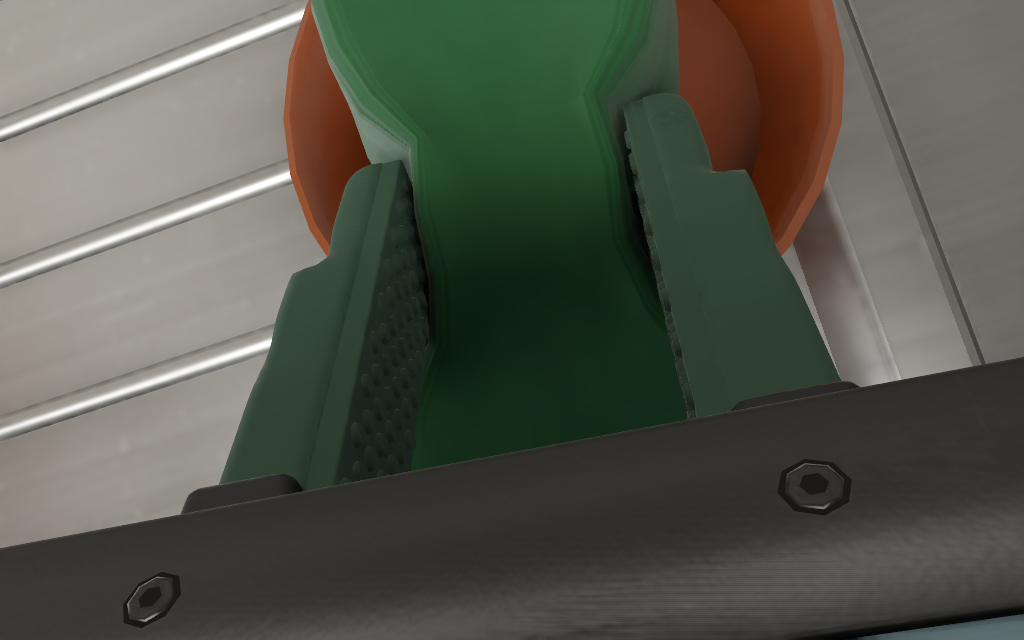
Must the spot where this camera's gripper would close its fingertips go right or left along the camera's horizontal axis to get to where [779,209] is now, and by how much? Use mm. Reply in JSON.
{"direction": "right", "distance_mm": 56}

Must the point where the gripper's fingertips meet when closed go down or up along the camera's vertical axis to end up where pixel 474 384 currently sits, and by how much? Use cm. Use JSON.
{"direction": "down", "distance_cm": 3.5}

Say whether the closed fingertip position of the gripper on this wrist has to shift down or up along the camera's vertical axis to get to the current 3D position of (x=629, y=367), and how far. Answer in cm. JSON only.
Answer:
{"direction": "down", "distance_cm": 3.2}

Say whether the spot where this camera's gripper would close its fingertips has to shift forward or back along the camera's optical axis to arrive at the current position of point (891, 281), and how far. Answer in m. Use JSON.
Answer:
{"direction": "forward", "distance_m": 0.056}

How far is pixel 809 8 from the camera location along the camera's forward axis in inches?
7.41

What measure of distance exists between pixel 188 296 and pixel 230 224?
0.024 metres

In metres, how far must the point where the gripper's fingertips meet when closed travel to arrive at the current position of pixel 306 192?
0.075

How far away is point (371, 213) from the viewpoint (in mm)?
135

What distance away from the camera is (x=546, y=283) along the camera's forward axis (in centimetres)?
14.1

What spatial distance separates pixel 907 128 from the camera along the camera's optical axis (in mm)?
481

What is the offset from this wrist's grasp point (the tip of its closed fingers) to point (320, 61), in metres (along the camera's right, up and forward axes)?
(-0.050, 0.040, 0.062)

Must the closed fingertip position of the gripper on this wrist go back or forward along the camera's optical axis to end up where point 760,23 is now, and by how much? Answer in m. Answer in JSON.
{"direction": "forward", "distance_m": 0.057}

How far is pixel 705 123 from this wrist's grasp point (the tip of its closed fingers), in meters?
0.086

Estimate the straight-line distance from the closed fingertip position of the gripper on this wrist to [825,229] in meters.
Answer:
0.098

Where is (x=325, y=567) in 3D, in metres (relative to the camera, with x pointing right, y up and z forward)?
(-0.014, -0.019, 0.065)

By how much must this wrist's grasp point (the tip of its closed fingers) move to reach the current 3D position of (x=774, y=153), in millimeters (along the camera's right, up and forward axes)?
(60, 15, 53)

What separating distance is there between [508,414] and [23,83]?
0.713 feet

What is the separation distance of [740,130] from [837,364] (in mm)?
63

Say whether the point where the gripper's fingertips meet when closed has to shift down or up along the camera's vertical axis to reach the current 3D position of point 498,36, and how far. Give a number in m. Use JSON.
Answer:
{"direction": "up", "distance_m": 0.024}

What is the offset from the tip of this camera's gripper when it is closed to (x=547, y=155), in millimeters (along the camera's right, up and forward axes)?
(4, 3, -9)
